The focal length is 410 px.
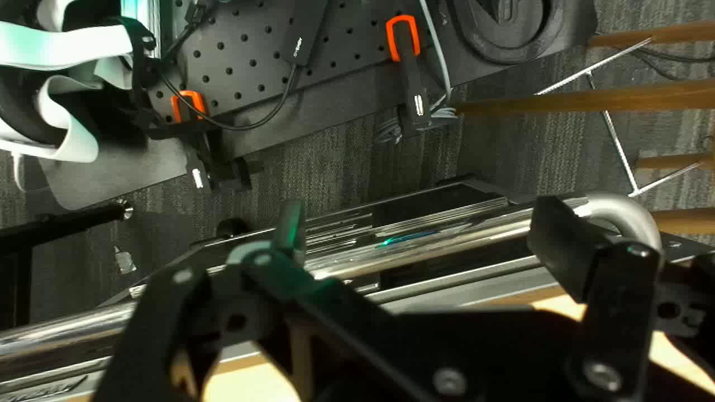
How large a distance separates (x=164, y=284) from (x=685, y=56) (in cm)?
146.3

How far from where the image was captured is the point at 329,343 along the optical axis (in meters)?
0.083

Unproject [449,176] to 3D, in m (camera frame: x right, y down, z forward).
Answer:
(0.261, -0.078, 1.185)

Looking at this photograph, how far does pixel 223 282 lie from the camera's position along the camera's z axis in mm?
109

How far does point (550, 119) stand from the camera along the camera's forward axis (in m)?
1.151

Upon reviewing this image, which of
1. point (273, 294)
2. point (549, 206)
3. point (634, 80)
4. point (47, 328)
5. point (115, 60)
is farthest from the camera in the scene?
point (634, 80)

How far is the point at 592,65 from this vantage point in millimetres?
1112

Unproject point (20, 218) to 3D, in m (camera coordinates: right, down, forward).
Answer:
(-1.010, 0.044, 1.226)

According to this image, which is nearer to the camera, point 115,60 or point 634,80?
point 115,60

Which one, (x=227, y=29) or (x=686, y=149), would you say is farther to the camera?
(x=686, y=149)

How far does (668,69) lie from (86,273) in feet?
5.902

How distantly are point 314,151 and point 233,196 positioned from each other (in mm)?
276

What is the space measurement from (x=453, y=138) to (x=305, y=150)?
0.423 m

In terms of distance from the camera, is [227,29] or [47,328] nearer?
[47,328]

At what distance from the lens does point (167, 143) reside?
0.454 meters

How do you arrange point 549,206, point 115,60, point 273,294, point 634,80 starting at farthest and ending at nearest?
point 634,80 > point 115,60 > point 549,206 > point 273,294

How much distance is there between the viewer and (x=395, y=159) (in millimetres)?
1177

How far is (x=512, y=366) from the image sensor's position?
0.078 meters

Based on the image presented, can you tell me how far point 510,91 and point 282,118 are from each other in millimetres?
914

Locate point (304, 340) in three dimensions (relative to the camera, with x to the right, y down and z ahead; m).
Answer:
(-0.012, 0.031, 0.091)

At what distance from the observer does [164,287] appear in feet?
0.326

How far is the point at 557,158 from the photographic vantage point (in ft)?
3.850

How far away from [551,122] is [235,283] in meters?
1.217
